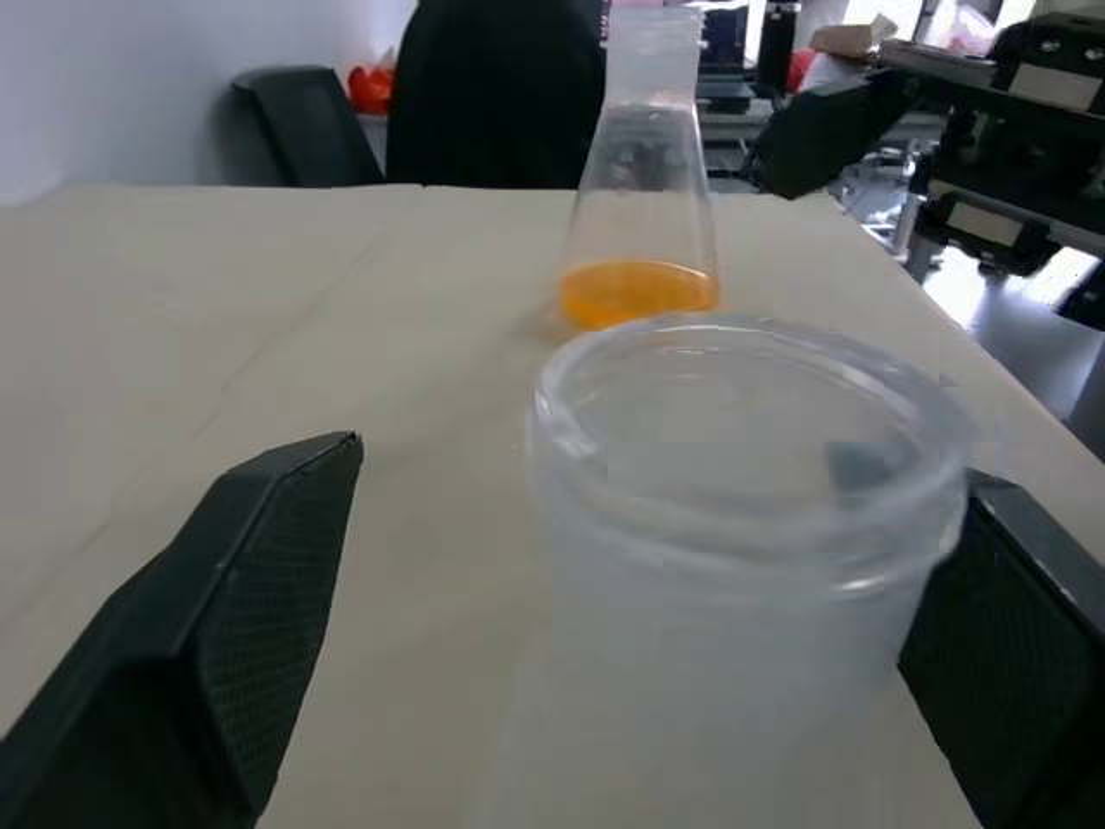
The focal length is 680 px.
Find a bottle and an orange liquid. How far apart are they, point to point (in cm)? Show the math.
Bottle: at (631, 180), depth ≈ 31.6 cm
Orange liquid: at (624, 297), depth ≈ 34.0 cm
Difference in the image plane ≈ 5.1 cm
Depth difference = 34.0 − 31.6 = 2.4 cm
Straight-line distance = √(difference in the image plane² + depth difference²) = √(5.1² + 2.4²) = 5.6 cm
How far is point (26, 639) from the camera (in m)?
0.21
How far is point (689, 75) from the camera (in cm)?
30.2
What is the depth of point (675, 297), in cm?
33.8
